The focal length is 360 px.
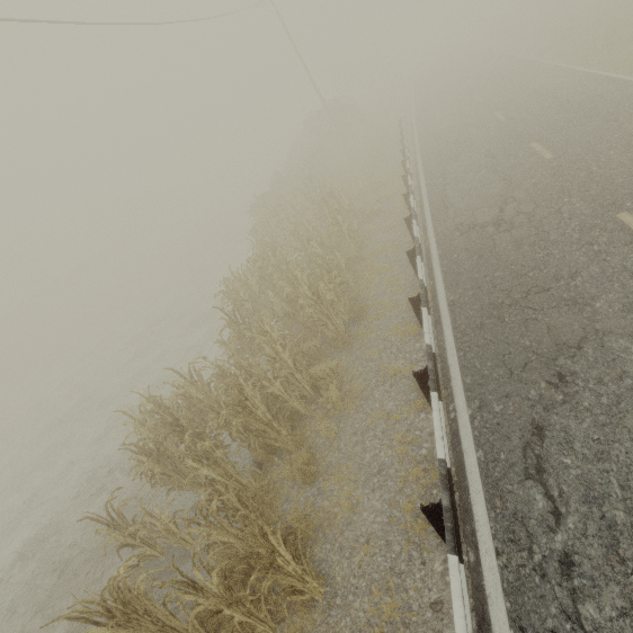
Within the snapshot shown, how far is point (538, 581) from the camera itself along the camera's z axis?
363 cm

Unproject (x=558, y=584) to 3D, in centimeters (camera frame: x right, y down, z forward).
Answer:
(238, 263, 354)

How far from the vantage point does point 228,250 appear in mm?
24138

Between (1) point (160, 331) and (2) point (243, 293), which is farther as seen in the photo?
(1) point (160, 331)

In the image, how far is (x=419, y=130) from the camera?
21.0 meters

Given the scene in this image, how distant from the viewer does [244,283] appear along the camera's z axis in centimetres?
1206

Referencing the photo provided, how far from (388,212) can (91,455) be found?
13181 mm

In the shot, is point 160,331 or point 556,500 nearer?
point 556,500

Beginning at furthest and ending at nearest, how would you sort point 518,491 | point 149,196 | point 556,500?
point 149,196 → point 518,491 → point 556,500

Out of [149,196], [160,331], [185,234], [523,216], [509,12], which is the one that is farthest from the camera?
[149,196]

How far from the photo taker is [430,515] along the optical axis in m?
4.08

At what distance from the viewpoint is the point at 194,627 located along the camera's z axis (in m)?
5.04

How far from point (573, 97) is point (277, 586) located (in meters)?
17.2

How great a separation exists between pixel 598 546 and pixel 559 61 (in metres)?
23.2

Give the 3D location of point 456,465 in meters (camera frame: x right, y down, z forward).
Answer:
(1.97, 2.09, 5.05)

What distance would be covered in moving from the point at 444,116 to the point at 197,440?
21.3 metres

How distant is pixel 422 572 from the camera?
14.3ft

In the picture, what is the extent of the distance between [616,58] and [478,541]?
776 inches

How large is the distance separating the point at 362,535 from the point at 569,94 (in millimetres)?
16658

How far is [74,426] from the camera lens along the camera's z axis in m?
14.2

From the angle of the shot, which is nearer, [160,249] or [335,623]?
[335,623]
